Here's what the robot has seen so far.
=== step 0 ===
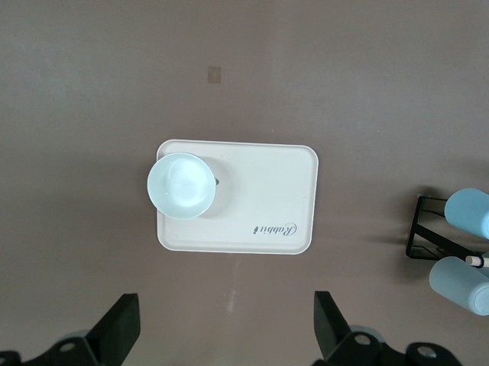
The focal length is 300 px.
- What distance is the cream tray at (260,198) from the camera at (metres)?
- I'd estimate 0.582 m.
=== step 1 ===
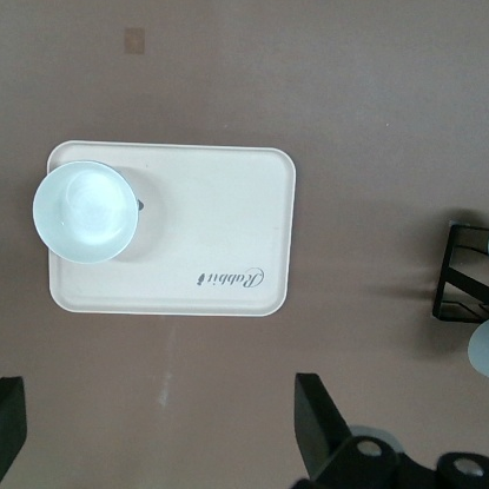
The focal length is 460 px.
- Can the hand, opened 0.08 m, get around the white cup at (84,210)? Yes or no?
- No
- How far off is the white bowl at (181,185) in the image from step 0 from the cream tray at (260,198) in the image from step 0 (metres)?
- Around 0.153 m.
